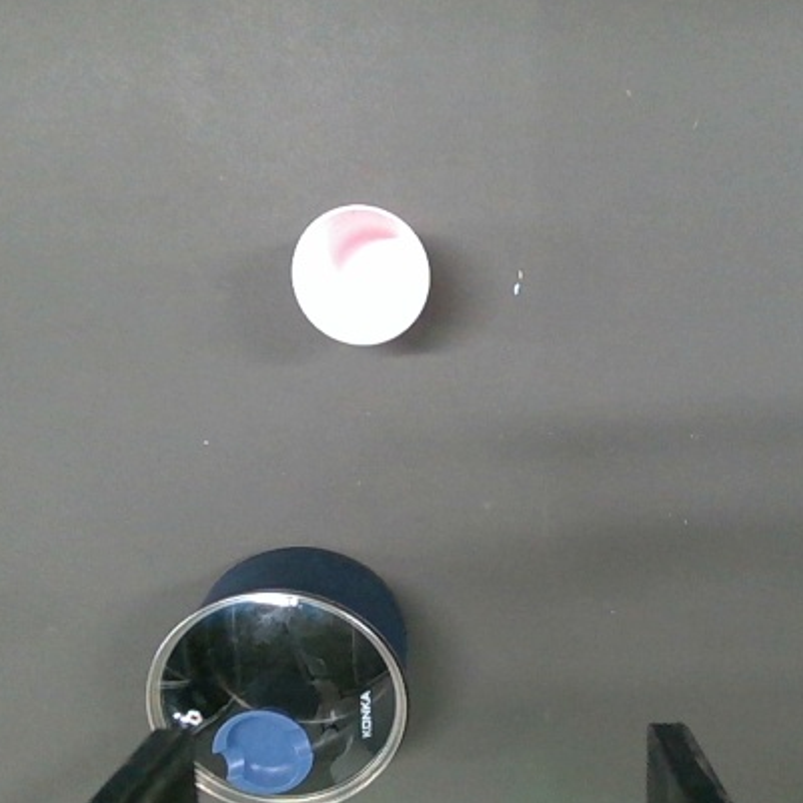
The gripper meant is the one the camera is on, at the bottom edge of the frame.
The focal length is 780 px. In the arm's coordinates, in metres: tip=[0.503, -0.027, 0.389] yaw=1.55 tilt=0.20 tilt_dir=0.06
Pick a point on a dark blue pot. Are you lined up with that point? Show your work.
Dark blue pot: pixel (285, 687)
Going straight down, the gripper lands at: (447, 412)
Gap right in the picture ≈ -0.112 m
Gap up in the picture ≈ -0.168 m
Picture right, in the arm's axes = (cos(yaw), sin(yaw)) = (cos(1.55), sin(1.55)) = (0.021, 1.000)
Picture up, in the arm's axes = (-sin(yaw), cos(yaw)) = (-1.000, 0.021)
Move = gap right * picture right + gap up * picture up = -0.112 * (0.021, 1.000) + (-0.168) * (-1.000, 0.021) = (0.166, -0.116) m
Target = tip + move = (0.503, -0.027) + (0.166, -0.116) = (0.669, -0.143) m
Length of the move = sqrt(0.166^2 + (-0.116)^2) = 0.203 m
Lined up (within 0.02 m)? 0.203 >= 0.02, so no
